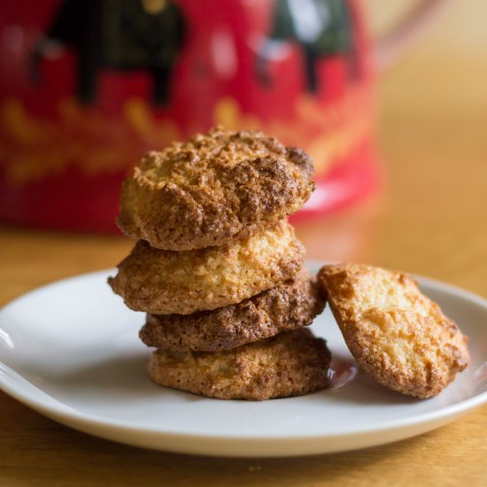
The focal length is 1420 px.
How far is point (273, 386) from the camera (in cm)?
35.9
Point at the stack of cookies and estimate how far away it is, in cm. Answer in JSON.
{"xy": [223, 268], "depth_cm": 35.3}
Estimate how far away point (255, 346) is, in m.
0.369
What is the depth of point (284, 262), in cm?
36.0
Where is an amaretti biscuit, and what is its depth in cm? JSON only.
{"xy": [213, 189], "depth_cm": 35.0}
